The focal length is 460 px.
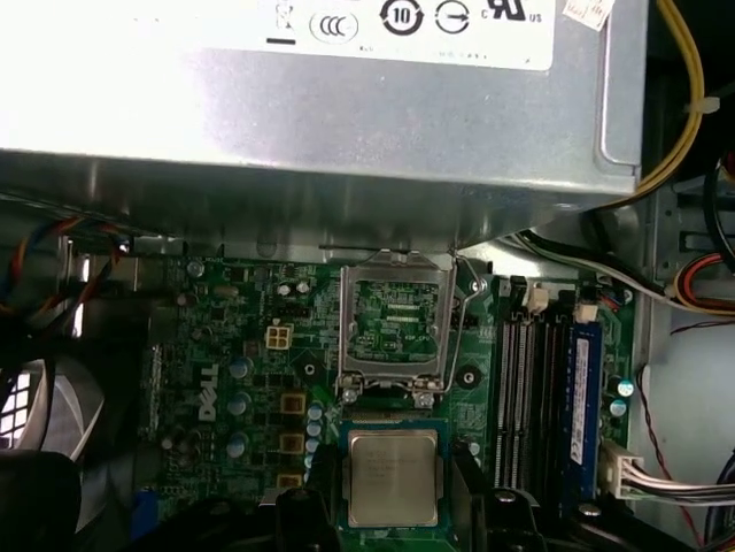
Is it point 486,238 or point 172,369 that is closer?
point 486,238

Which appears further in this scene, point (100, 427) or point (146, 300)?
point (146, 300)

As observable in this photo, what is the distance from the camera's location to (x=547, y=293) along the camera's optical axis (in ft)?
0.652

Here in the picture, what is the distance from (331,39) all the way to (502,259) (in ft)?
0.567

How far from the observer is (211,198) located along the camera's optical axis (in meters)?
0.105

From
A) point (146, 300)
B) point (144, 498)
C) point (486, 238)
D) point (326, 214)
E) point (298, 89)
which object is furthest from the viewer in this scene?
point (144, 498)

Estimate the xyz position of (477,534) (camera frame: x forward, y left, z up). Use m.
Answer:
(0.105, -0.026, -0.059)

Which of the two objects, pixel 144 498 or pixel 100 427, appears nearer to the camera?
pixel 100 427

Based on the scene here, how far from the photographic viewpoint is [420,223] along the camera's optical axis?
0.125 meters

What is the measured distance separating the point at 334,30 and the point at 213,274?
6.29 inches

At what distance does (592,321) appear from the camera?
0.639 ft

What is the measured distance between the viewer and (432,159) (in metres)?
0.073

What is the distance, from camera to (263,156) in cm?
7.2

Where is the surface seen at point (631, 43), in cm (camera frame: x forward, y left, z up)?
(7.4, -4.3, 3.9)

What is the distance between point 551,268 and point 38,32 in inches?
8.35

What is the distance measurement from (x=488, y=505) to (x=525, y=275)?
0.451ft

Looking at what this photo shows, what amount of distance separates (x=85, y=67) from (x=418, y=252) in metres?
0.140

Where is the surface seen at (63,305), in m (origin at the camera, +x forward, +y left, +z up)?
(0.163, 0.110, -0.009)

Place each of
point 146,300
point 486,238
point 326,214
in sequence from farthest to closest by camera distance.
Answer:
point 146,300 → point 486,238 → point 326,214

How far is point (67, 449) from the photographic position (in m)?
0.142

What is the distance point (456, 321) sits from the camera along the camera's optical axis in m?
0.214

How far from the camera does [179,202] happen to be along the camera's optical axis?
114 millimetres

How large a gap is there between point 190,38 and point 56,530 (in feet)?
0.419
